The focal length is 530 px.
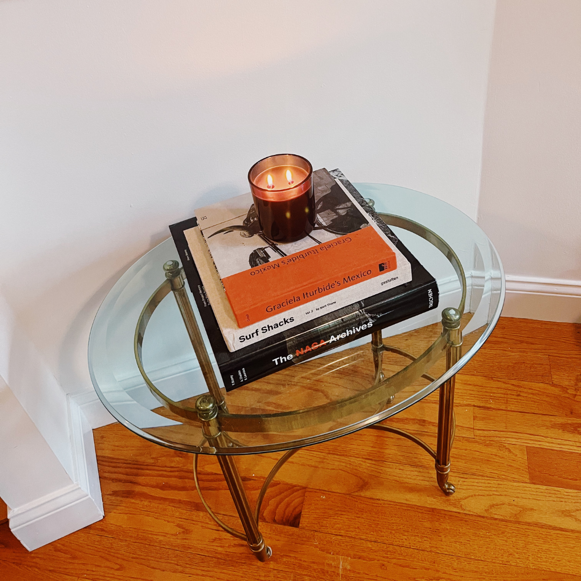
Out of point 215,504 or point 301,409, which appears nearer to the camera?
point 301,409

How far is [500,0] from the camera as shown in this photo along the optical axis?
0.88m

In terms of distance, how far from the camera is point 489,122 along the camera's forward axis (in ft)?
3.34

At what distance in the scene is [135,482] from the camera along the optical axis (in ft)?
3.63

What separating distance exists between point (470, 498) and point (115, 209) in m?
0.83

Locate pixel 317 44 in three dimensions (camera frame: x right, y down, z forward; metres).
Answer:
(0.04, -0.38, 0.83)

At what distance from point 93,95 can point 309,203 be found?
36cm

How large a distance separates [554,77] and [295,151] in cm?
48

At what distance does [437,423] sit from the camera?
3.66ft

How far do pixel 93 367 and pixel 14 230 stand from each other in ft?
0.93

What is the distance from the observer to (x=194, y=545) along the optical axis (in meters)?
1.00

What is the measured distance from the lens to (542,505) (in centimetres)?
98

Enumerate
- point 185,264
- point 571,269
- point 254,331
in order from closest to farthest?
point 254,331
point 185,264
point 571,269

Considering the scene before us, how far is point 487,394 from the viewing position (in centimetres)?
116

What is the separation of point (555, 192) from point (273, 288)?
73 centimetres

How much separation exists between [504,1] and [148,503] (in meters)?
1.13

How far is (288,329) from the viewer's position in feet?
2.12

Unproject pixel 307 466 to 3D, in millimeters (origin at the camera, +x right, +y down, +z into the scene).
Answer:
(36, 358, 1082)

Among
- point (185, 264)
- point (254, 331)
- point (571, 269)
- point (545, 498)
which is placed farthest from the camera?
point (571, 269)

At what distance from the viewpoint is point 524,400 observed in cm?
113

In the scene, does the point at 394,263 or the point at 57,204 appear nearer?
the point at 394,263

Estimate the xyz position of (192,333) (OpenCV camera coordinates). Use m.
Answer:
(-0.15, 0.07, 0.82)

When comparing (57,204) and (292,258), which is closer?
(292,258)
